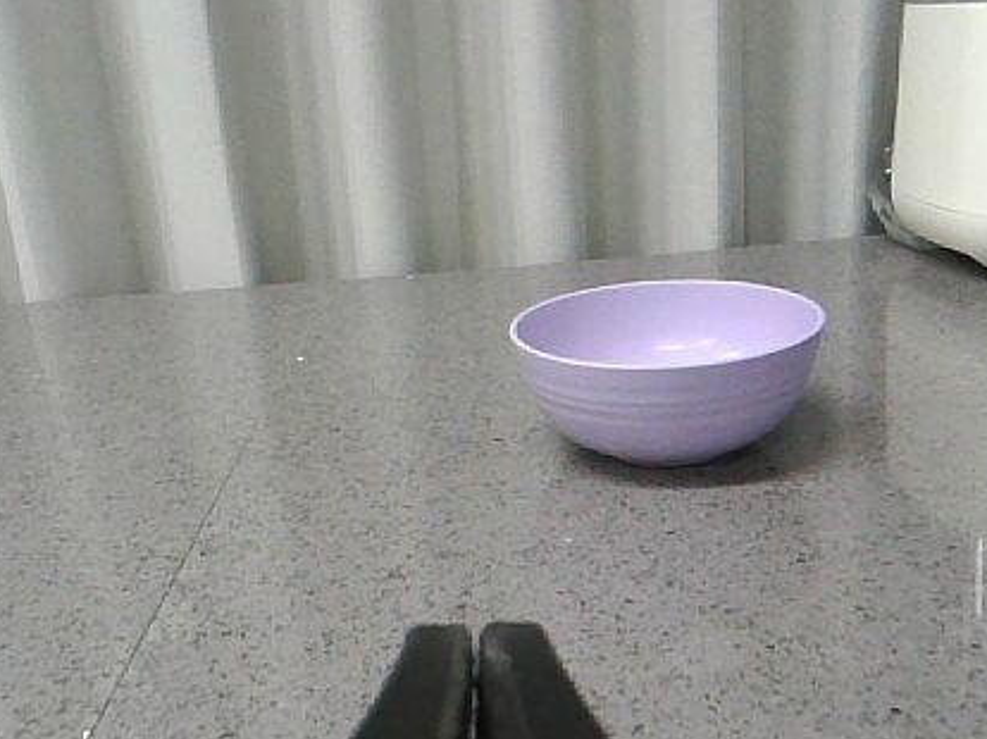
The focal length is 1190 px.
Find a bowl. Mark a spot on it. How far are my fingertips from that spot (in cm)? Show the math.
Where the fingertips would meet: at (480, 712), depth: about 12.0 cm
Bowl: at (678, 370), depth: about 45.5 cm
Ahead = object depth - fingertip depth = 45.5 - 12.0 = 33.5 cm
Right of the fingertips: about 7.6 cm
Down from the fingertips: about -4.8 cm
Total distance = sqrt(ahead^2 + right^2 + down^2) = sqrt(33.5^2 + 7.6^2 + (-4.8)^2) = 34.7 cm
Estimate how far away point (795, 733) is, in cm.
33.1
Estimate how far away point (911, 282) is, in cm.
76.5
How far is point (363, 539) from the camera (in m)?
0.47
